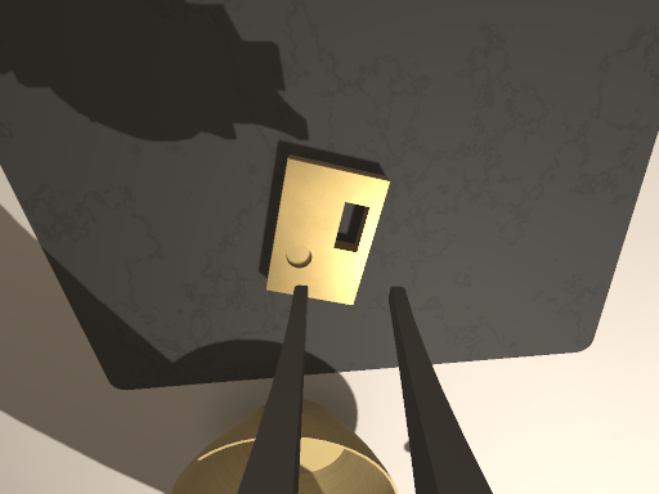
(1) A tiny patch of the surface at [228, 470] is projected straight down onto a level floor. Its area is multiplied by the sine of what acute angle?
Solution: 36°.
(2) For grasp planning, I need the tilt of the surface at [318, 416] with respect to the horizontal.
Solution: 56°.
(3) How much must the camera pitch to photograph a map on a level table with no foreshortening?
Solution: 24°.
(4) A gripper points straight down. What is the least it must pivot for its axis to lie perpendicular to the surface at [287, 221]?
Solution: 0°.
